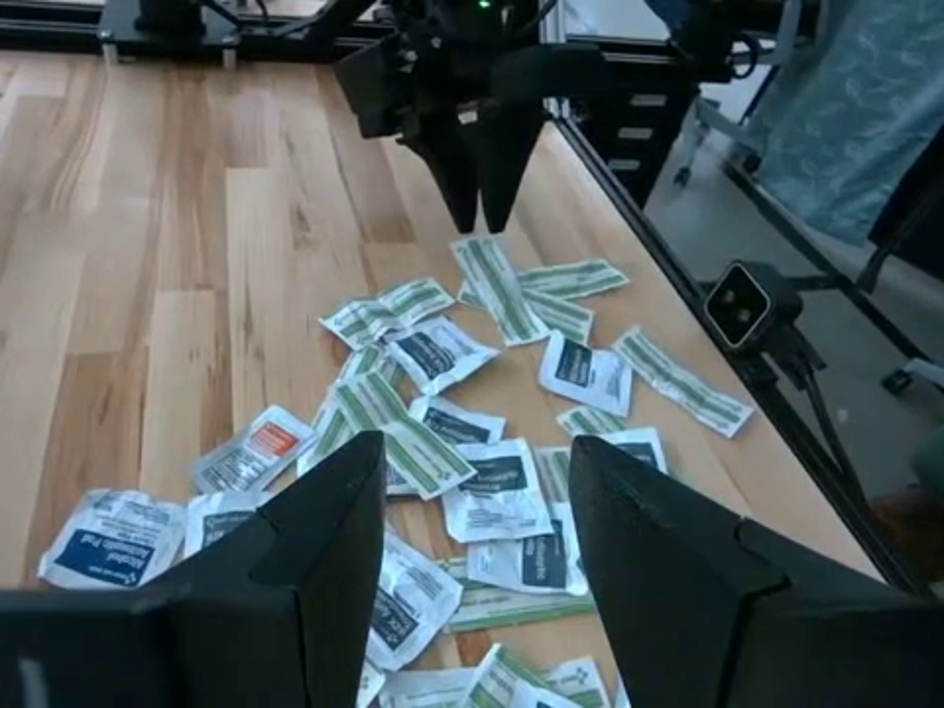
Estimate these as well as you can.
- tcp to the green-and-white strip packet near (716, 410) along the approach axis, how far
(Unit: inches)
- about 10.1 inches
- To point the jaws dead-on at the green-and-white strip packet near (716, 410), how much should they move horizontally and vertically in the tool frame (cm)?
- right 16.3 centimeters / down 10.6 centimeters
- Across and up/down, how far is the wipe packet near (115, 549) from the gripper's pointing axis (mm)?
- left 149 millimeters / down 117 millimeters
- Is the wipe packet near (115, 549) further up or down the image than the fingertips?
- down
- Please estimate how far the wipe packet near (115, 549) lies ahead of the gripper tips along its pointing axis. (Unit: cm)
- about 13.4 centimeters
